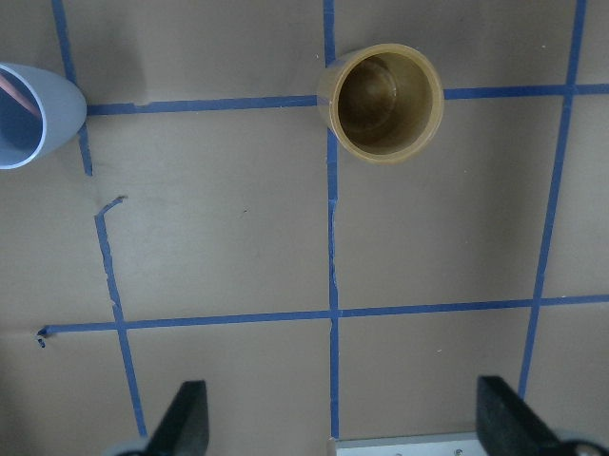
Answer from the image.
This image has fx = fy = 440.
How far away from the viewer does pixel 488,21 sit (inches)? 16.3 inches or so.
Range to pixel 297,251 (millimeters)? 487 millimeters.
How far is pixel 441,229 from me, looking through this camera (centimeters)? Close to 48.5 centimeters.
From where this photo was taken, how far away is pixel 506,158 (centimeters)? I'd say 46.1 centimeters.
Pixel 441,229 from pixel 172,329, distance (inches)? Estimated: 12.8 inches.
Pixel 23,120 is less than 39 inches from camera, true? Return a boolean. true
